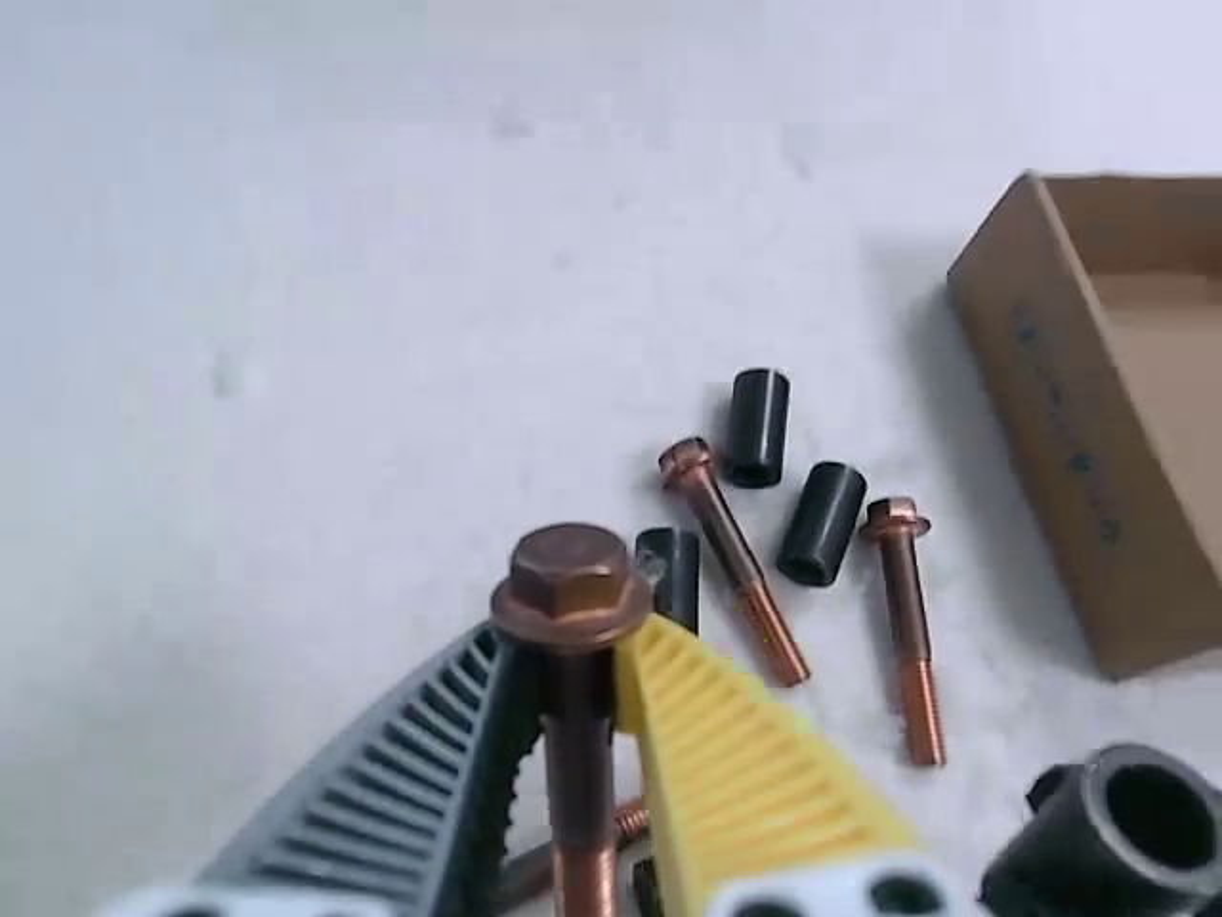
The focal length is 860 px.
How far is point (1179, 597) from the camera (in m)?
0.215
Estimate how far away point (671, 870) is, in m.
0.084
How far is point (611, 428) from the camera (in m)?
0.260
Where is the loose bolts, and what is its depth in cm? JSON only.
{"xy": [732, 558], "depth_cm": 23.4}
